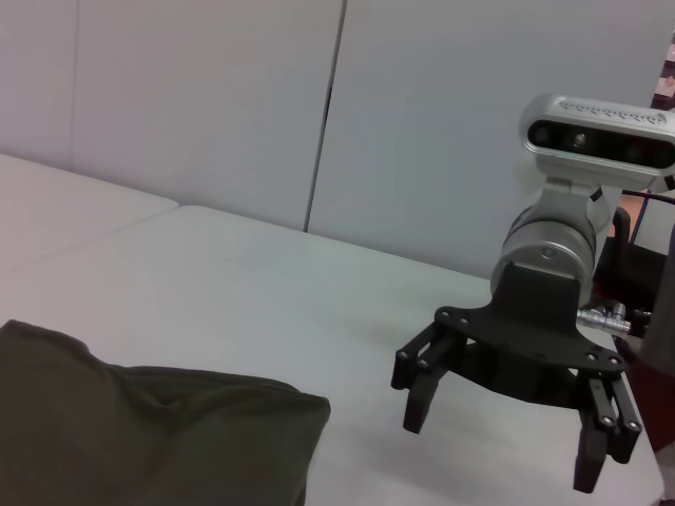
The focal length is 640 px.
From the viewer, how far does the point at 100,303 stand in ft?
1.91

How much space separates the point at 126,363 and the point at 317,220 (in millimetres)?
457

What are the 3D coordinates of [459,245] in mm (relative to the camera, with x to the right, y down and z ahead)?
(174, -16, 868)

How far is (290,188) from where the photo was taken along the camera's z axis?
2.969 feet

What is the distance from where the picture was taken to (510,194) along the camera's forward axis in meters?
0.84

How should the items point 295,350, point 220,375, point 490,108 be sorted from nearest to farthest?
point 220,375 < point 295,350 < point 490,108

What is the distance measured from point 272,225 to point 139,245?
8.86 inches

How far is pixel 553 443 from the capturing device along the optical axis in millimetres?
493

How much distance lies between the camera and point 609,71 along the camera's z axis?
0.77 metres

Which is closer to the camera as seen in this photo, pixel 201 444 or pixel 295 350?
pixel 201 444

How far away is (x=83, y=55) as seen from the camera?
3.053ft

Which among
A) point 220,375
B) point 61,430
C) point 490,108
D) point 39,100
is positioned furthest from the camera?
point 39,100

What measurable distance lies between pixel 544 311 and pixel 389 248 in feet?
1.78

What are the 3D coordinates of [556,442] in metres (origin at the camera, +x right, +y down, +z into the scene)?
(0.173, 0.142, 0.496)

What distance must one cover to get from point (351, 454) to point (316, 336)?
0.577 feet

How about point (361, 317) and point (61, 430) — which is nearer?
point (61, 430)

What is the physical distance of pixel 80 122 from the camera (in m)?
0.96

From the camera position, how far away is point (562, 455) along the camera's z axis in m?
0.48

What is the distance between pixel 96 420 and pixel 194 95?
0.59 m

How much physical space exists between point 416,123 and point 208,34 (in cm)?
30.7

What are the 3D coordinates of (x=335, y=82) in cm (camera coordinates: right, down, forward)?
(0.7, -23.0, 85.0)

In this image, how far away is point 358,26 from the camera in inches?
32.45

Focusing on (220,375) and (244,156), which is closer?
(220,375)
